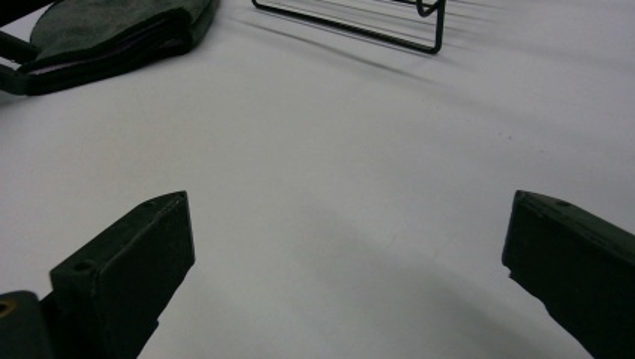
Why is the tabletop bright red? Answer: The tabletop isn't red; it is a plain whitish-grey surface.
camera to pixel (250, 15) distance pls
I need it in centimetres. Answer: 31.4
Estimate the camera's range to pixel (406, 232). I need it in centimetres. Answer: 14.4
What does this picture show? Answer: An open gripper with two dark jaws is over a pale surface, with a folded grey cloth-like item with dark edges at the top left and part of a black wire frame at the top.
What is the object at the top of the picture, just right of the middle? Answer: It is part of a black wire frame or rack.
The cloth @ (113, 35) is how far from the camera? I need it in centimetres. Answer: 28.1
